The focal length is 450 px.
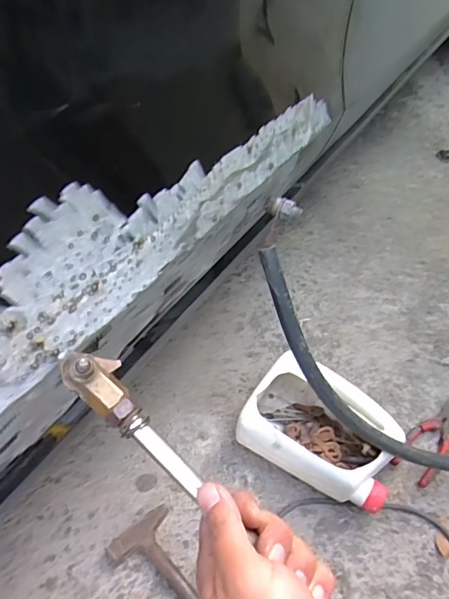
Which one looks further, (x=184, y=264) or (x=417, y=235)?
(x=417, y=235)

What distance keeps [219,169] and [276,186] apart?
142mm

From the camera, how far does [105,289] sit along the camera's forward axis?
0.340m

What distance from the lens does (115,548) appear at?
2.025ft

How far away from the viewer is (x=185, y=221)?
397 mm

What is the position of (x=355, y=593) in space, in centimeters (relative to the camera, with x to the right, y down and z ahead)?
(17.2, 38.7, 59.9)

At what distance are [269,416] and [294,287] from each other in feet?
0.976

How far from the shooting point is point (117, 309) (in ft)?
1.170

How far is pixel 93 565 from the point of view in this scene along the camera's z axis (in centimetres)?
62.0

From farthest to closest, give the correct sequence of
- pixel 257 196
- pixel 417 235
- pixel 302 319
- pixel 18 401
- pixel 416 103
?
1. pixel 416 103
2. pixel 417 235
3. pixel 302 319
4. pixel 257 196
5. pixel 18 401

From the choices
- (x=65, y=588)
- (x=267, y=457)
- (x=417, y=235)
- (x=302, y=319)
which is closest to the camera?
(x=65, y=588)

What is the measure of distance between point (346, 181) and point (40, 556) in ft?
3.410

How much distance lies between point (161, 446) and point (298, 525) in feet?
1.452

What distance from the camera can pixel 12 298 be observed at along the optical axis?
27.8 centimetres

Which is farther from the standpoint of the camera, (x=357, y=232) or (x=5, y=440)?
(x=357, y=232)

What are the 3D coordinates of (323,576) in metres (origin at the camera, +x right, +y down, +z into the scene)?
(0.062, 0.173, 0.284)

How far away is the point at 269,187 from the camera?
521 millimetres

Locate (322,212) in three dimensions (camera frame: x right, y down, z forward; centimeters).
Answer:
(24.0, -21.4, 111.2)

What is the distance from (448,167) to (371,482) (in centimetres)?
97.0

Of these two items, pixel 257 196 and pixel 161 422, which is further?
pixel 161 422

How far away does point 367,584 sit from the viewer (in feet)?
1.992

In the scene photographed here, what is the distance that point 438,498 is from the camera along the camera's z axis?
2.235ft

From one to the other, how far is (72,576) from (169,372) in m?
0.333
